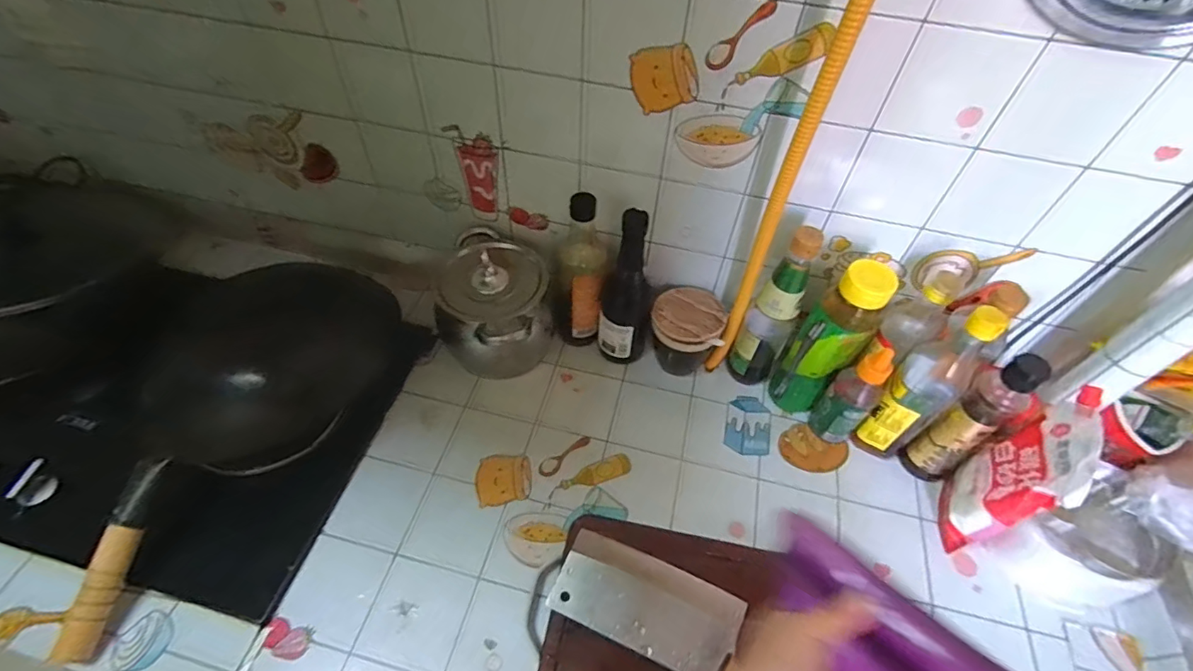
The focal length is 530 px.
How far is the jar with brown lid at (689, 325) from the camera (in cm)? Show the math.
Opposite edges: (687, 285), (687, 375)
Physical size ≈ 12.7 cm
Apparent size = 375 - 285 = 90 px
Depth = focal length × physical size / apparent size = 530 × 12.7 / 90 = 74.8 cm
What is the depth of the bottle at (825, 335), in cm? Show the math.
Opposite edges: (889, 265), (775, 405)
Physical size ≈ 22.3 cm
Apparent size = √((889 - 775)² + (405 - 265)²) = 181 px
Depth = focal length × physical size / apparent size = 530 × 22.3 / 181 = 65.3 cm
